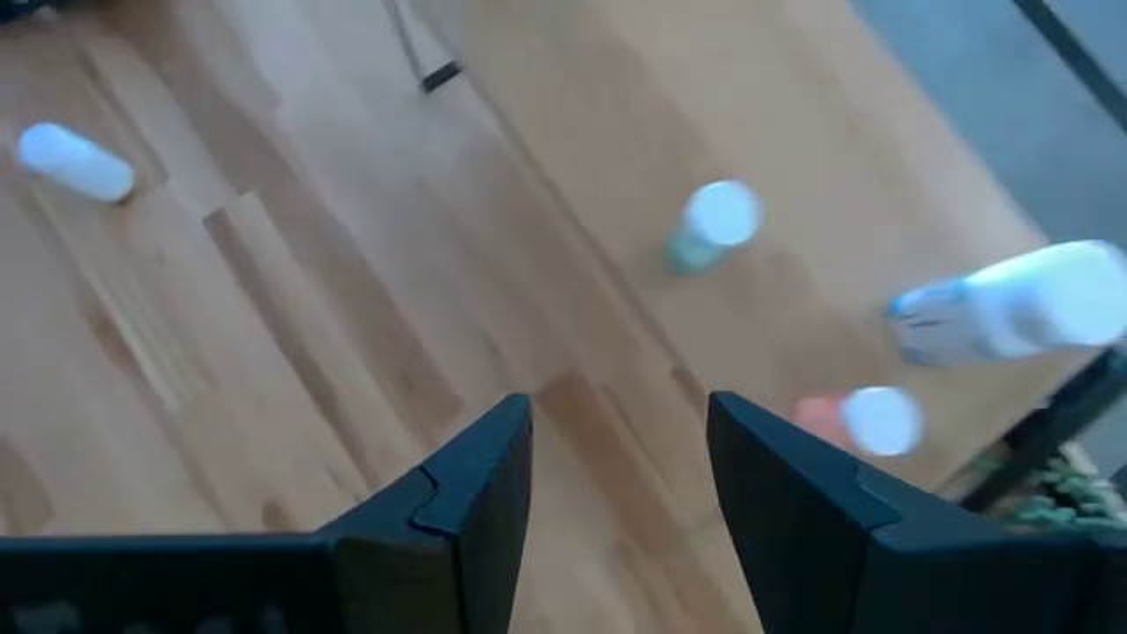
In camera directions, the larger white bottle at pixel (1039,305) must be moved to the pale teal bottle at pixel (722,221) by 11.1 cm left, 3.4 cm up and 1.9 cm forward.
Toward the white cap at pixel (883,414), the pale teal bottle at pixel (722,221) must move in the image in this vertical direction: down.
